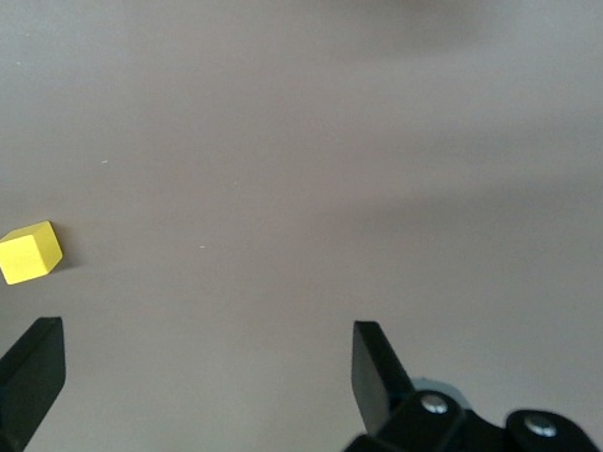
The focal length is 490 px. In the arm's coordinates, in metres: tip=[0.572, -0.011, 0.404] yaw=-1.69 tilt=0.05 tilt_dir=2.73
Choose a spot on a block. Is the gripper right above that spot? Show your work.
Block: at (28, 252)
Going straight down, the gripper lands at: (237, 148)
Error right in the image ≈ -0.229 m
Error up in the image ≈ -0.105 m
Image right, in the arm's axes = (cos(yaw), sin(yaw)) = (cos(-1.69), sin(-1.69)) = (-0.119, -0.993)
Image up, in the arm's axes = (-sin(yaw), cos(yaw)) = (0.993, -0.119)
Move = error right × image right + error up × image up = -0.229 × (-0.119, -0.993) + (-0.105) × (0.993, -0.119) = (-0.077, 0.240) m
Target = tip + move = (0.572, -0.011) + (-0.077, 0.240) = (0.495, 0.229) m
Length of the move = √((-0.077)² + 0.240²) = 0.252 m
Lined up (within 0.02 m)? 0.252 ≥ 0.02, so no
